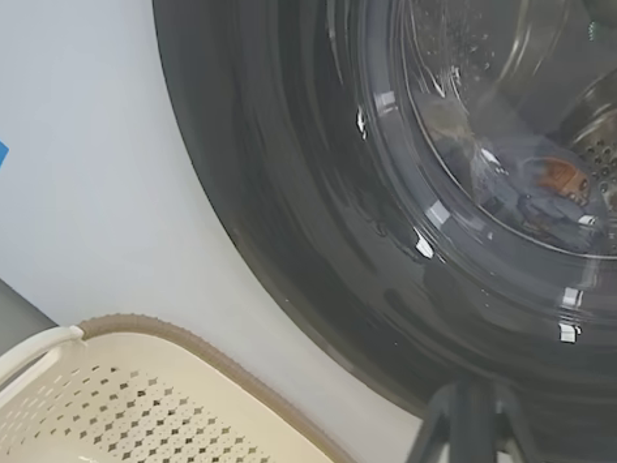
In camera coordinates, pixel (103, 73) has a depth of 0.44 m.
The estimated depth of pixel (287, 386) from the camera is 0.49 m.
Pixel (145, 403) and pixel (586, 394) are 0.32 m apart.
